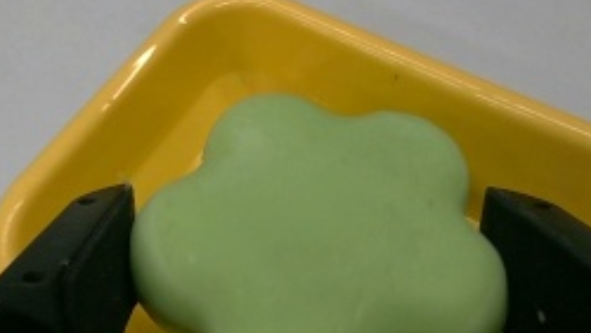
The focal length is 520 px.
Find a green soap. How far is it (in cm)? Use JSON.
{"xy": [315, 265], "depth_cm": 7.4}
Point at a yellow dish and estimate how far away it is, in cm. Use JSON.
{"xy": [242, 43], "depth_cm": 13.1}
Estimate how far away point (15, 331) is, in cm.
6.4
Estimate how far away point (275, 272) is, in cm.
7.5
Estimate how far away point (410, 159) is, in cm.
8.0
